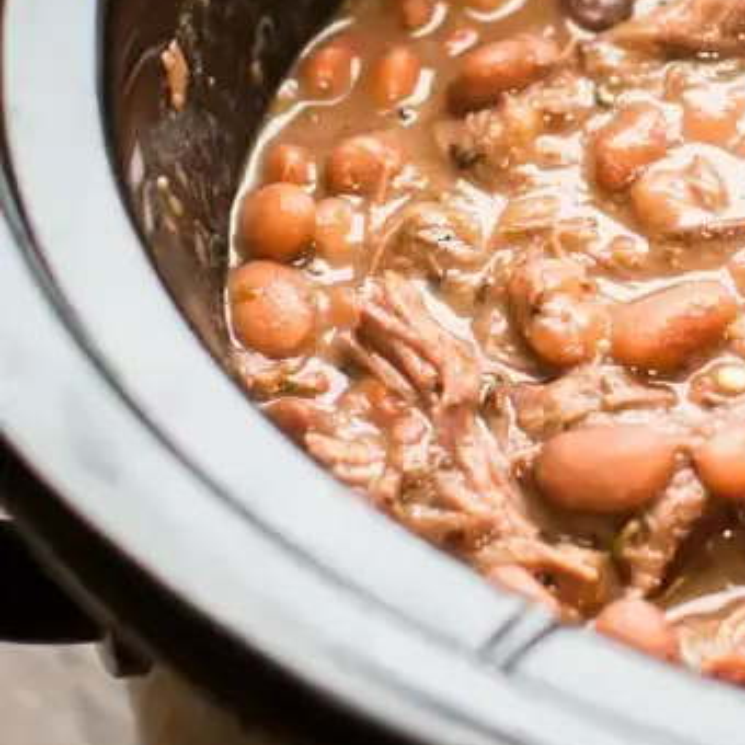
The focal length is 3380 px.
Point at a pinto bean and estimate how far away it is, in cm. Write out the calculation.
Position in the image: (605, 467)
Edges: (535, 474), (673, 459)
Size in pixels = √((673 − 535)² + (474 − 459)²) = 139 px
Physical size ≈ 1.5 cm
Depth = focal length × physical size ÷ size in pixels = 3380 × 1.5 ÷ 139 = 36.5 cm
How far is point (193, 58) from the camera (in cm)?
39.9
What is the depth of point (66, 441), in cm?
30.7
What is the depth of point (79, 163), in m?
0.33
